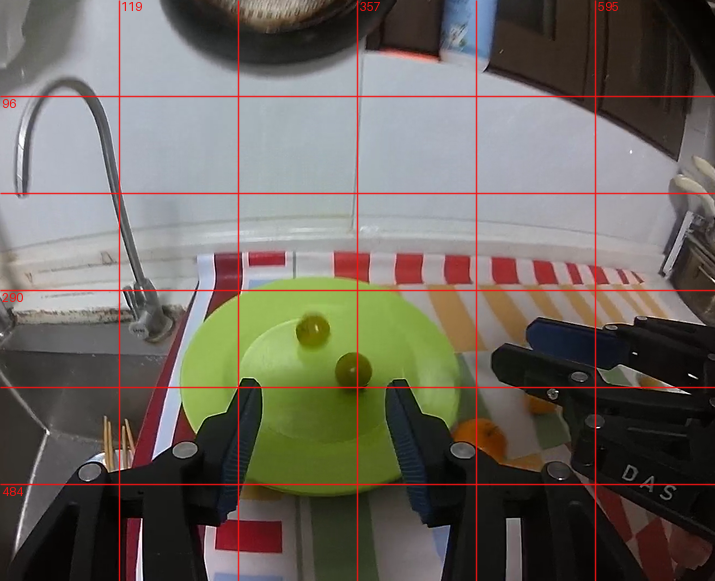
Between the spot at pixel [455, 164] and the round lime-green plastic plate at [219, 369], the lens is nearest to the round lime-green plastic plate at [219, 369].
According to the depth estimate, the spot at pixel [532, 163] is 0.37m from the camera.
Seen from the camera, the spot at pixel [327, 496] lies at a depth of 0.18m.
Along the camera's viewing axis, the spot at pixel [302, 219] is 0.37m out.
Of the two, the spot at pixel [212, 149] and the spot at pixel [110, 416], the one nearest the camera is the spot at pixel [110, 416].
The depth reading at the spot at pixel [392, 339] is 0.29m.
